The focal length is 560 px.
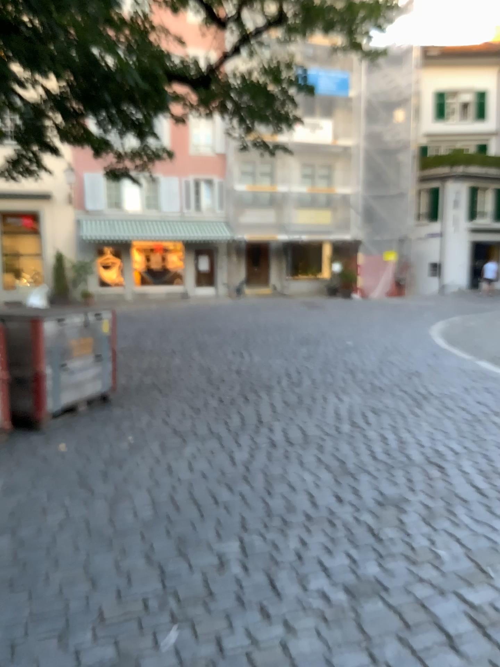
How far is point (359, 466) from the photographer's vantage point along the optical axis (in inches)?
156

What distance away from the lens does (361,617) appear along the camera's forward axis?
2.22 meters

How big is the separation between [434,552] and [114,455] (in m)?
2.42

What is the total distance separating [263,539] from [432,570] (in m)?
0.84

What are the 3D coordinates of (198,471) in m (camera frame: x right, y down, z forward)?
(-0.36, 1.01, 3.90)

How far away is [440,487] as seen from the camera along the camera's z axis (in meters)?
3.56

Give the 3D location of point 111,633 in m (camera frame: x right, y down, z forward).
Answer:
(-0.53, 1.18, 2.15)

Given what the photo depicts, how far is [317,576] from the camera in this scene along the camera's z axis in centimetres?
253

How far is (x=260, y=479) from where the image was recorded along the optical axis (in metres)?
3.75

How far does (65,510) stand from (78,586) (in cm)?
85

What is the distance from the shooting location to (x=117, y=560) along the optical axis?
2.70 meters

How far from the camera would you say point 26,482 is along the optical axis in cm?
368

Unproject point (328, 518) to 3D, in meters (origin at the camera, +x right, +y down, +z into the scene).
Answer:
(0.44, 1.08, 3.13)

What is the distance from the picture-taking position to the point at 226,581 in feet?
8.21

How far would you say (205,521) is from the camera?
3.12 m
